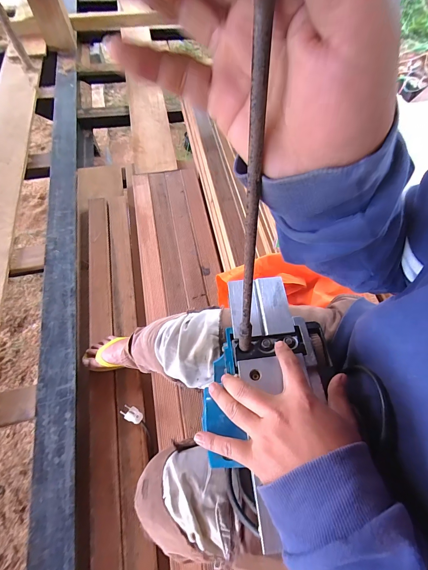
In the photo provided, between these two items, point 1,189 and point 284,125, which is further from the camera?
point 1,189

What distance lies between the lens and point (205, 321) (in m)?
0.42

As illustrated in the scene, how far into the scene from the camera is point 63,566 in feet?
1.87

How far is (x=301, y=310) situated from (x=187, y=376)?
203 millimetres

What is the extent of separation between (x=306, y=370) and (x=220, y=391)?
9.8 cm

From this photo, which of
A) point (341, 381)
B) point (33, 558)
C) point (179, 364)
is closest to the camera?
point (341, 381)

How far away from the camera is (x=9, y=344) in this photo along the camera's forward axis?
5.855ft

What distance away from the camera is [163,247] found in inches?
41.90

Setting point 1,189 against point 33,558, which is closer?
point 33,558

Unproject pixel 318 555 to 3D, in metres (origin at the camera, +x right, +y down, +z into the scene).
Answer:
(0.070, 0.181, 0.162)

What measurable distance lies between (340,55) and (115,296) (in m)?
0.96

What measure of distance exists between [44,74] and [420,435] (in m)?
2.27

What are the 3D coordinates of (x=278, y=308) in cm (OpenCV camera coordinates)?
(8.5, 3.4, 34.4)

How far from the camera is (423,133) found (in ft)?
4.38

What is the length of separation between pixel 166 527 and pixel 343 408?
0.863ft

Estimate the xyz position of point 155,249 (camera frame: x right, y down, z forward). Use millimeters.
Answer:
(-209, -122, 1063)

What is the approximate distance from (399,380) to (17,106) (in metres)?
2.02

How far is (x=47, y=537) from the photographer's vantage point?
60.1cm

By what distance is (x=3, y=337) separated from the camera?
179.0cm

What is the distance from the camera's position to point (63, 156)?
1.30 m

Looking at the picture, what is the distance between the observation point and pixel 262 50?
0.410ft

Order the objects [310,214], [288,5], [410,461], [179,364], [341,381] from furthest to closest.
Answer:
[179,364] → [341,381] → [410,461] → [310,214] → [288,5]
